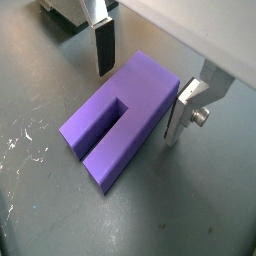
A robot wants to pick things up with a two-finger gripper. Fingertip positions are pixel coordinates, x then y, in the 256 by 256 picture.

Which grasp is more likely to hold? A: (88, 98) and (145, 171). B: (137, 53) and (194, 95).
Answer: A

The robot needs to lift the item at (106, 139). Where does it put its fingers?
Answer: [[102, 82], [170, 137]]

